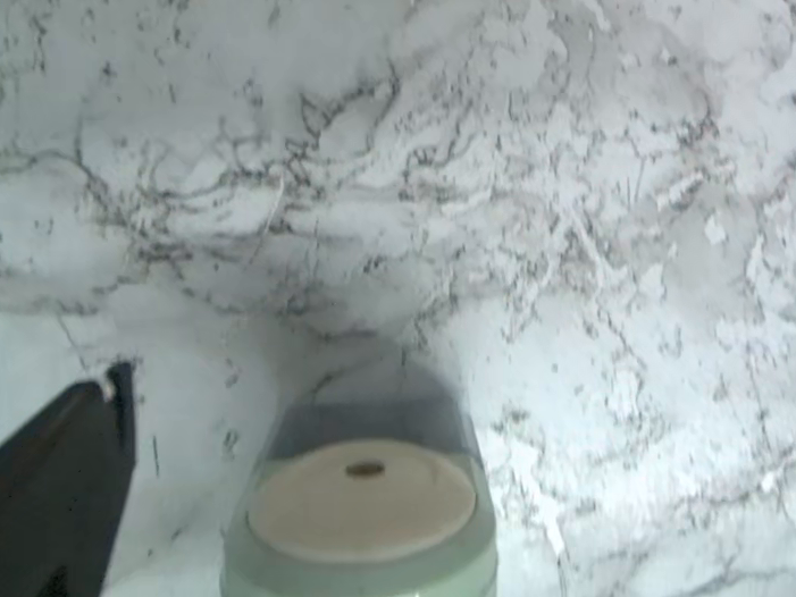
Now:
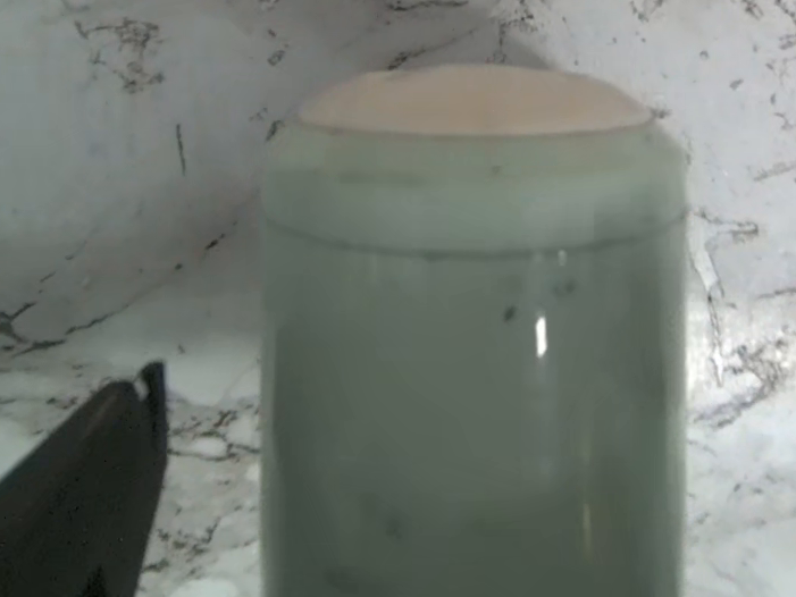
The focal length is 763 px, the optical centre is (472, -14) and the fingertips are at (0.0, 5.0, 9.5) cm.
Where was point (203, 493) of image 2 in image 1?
out of view
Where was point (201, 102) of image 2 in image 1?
[173, 419]
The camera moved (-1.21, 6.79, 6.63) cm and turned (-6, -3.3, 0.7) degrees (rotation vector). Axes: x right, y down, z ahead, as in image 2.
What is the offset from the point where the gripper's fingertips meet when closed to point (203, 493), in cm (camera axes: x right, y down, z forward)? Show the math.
Match in image 1: out of view, so can't triangulate
Estimated depth: about 16.0 cm
Right of the camera: about -5.7 cm
Down from the camera: about 10.0 cm
Offset = (right, down, depth) - fingertips = (-5.7, 10.0, 16.0) - (0.0, 5.0, 9.5) = (-5.7, 5.0, 6.5) cm
Would closing now pinch that exact spot? no
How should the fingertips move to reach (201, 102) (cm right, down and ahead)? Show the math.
Match in image 1: (173, 419)
Lens distortion: small, but non-square pixels can throw off triangulation
Estimated depth: about 16.2 cm
Right of the camera: about -5.8 cm
Down from the camera: about 2.3 cm
Offset = (right, down, depth) - fingertips = (-5.8, 2.3, 16.2) - (0.0, 5.0, 9.5) = (-5.8, -2.7, 6.7) cm
Would closing now pinch that exact spot? no
